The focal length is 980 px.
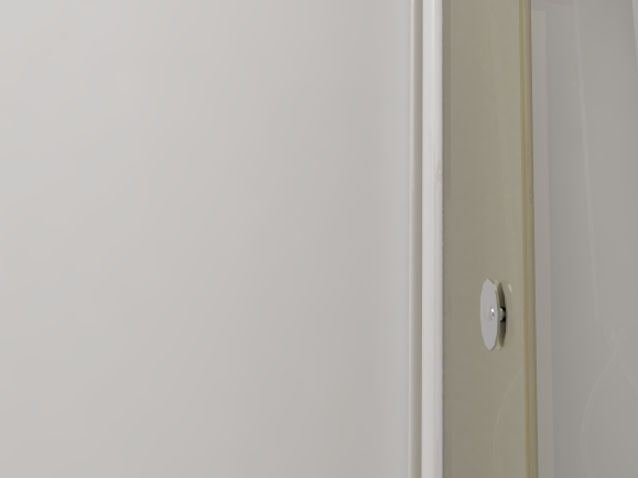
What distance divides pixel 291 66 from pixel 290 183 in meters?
0.25

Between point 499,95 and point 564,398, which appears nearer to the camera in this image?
point 499,95

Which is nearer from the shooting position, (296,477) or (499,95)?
(499,95)

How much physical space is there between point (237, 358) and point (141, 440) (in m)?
0.23

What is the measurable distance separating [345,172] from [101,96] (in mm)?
512

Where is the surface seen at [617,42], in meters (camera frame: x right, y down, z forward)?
(0.66, -0.44, 2.11)

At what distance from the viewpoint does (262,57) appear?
6.71 ft

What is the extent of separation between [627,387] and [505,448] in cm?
67

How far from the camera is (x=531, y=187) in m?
1.45

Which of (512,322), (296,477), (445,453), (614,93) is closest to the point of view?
(512,322)

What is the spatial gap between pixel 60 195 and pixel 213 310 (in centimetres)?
37

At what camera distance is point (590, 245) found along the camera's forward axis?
2.05 meters

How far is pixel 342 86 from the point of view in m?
2.05

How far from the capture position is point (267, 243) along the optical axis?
200 centimetres

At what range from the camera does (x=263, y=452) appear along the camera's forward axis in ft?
6.41

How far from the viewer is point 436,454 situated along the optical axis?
1.62m

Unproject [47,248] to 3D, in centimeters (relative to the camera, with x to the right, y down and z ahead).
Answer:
(-52, 2, 195)

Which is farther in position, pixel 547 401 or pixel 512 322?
pixel 547 401

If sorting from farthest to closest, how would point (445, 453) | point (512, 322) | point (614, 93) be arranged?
1. point (614, 93)
2. point (445, 453)
3. point (512, 322)

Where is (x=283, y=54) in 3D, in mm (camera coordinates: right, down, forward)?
(-73, -387, 2048)

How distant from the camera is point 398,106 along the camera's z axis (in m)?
2.06

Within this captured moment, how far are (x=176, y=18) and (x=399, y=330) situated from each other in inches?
31.1

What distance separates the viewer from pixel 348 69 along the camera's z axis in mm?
2060
